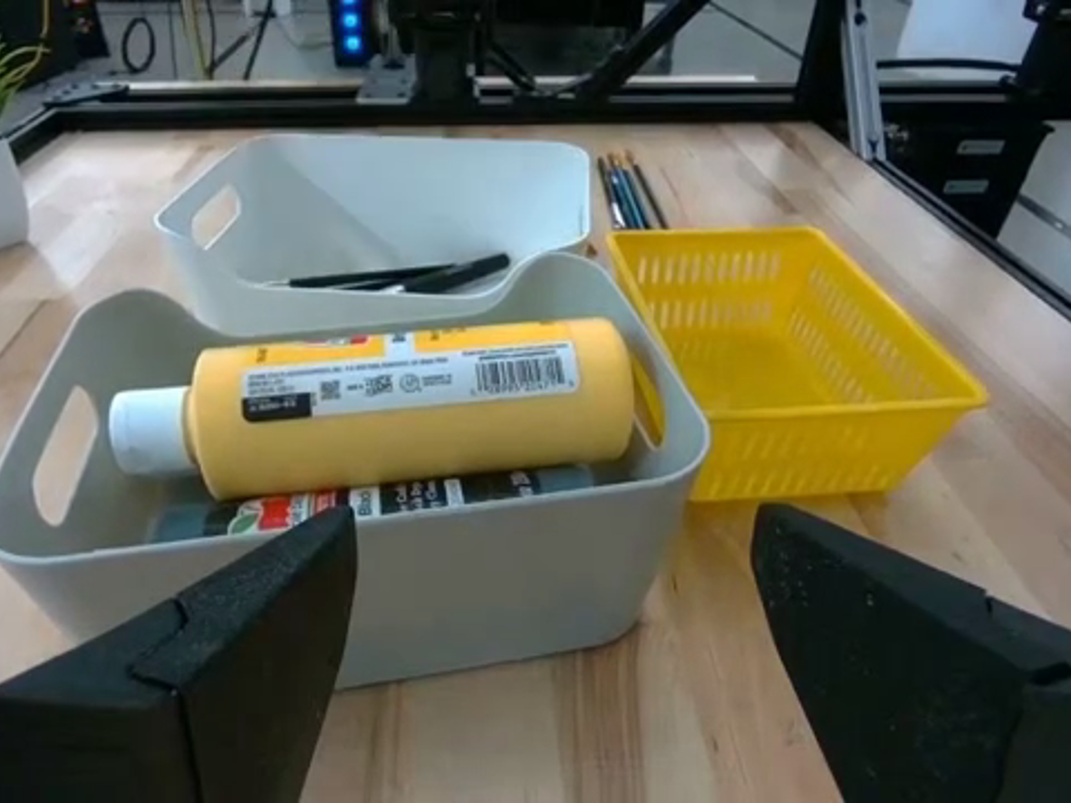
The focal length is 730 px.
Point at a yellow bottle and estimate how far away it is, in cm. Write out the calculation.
Pixel: (438, 402)
Edge pixels: (111, 433), (633, 388)
Span in pixels = sqrt((633 - 111)**2 + (433 - 388)**2) = 524 px
Real span ~ 16.6 cm
Distance from the camera = focal length * real span / span in pixels = 730 * 16.6 / 524 = 23.1 cm
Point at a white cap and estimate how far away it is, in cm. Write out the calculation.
Pixel: (146, 411)
Edge pixels: (147, 391), (154, 474)
Span in pixels = sqrt((154 - 147)**2 + (474 - 391)**2) = 83 px
Real span ~ 2.6 cm
Distance from the camera = focal length * real span / span in pixels = 730 * 2.6 / 83 = 22.9 cm
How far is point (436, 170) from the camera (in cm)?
41.7
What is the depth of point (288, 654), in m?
0.08
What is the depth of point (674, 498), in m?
0.20
